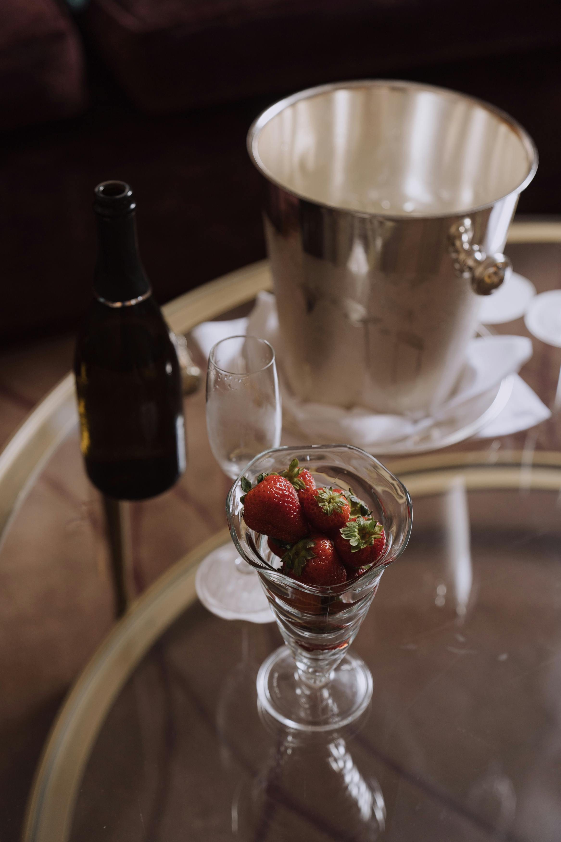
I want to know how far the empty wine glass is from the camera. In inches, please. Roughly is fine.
34 inches
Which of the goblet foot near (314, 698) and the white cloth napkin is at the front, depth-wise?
the goblet foot
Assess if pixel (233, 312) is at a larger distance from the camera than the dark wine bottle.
yes
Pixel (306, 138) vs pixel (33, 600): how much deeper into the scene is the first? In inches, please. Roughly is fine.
6 inches
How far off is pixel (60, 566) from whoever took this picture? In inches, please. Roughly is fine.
35 inches
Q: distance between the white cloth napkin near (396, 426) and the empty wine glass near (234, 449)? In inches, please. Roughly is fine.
6 inches
